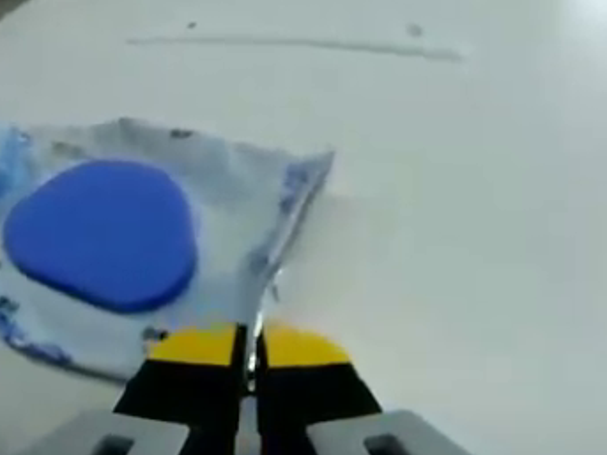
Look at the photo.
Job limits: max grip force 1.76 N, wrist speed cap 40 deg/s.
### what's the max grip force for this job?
The max grip force is 1.76 N.

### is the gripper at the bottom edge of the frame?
Yes, it is.

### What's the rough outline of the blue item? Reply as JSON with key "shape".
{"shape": "rounded blob"}

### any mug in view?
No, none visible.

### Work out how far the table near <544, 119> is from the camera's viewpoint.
7.8 inches.

